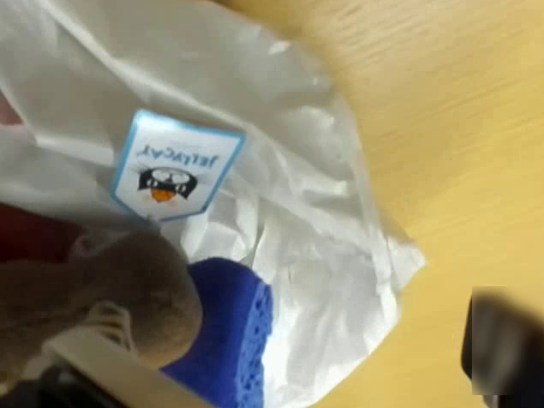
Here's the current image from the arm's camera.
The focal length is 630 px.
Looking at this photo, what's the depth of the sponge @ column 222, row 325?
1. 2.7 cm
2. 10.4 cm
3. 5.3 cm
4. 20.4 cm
4

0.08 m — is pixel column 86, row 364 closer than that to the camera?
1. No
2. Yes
1

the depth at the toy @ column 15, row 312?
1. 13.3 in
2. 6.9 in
2

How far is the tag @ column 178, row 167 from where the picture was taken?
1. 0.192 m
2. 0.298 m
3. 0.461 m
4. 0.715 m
1

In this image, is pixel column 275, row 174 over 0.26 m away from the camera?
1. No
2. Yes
1

